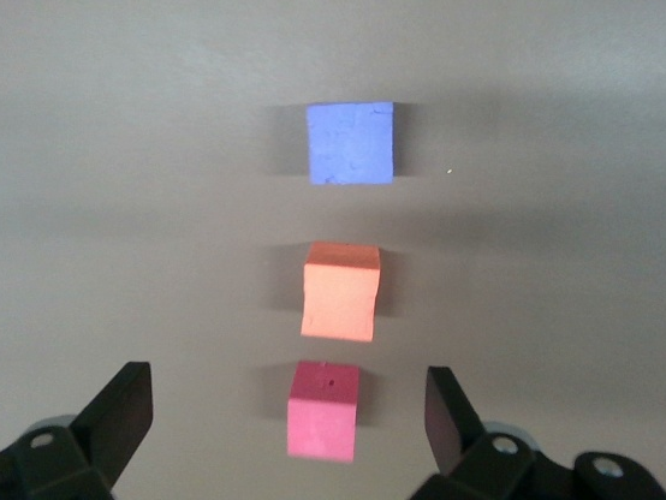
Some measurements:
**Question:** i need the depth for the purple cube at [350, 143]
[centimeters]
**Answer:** 34.0 cm or so.

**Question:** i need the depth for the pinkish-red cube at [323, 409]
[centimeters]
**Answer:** 40.2 cm or so.

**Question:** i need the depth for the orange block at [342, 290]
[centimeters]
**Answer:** 37.1 cm or so.

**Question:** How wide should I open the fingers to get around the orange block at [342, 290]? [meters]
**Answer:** It's about 0.059 m across.

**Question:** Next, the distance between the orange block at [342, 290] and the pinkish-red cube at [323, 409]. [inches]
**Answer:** About 4.5 in.

